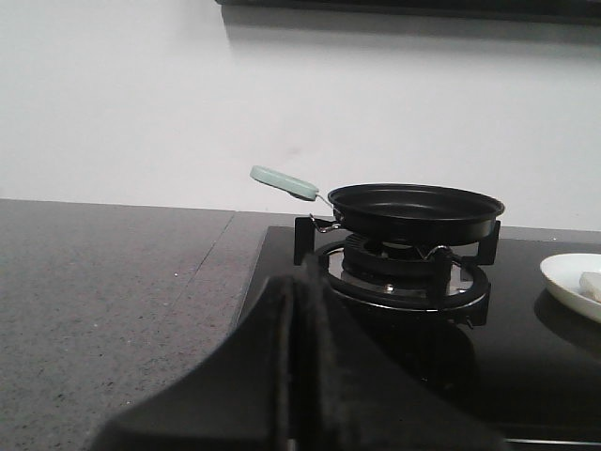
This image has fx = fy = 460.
Identify the one closer to the camera: the surface at (199, 339) or the surface at (63, 176).
=> surface at (199, 339)
what is distance of the surface at (346, 161) to the camera
Report lengths in millimetres. Just the number.
=> 731
How far is the surface at (140, 35) from where the picture was taken, in millimetres? Just the number.
=> 685
So how far away from us is the surface at (301, 60) in this picture, in millimetres? Just the number.
=> 692
Need depth of the surface at (18, 39) from the camera. Report lengths in millimetres. Just the number.
=> 687
Estimate how far from the lens the surface at (104, 87) is. Report lengths in millimetres. Just the number.
=> 704
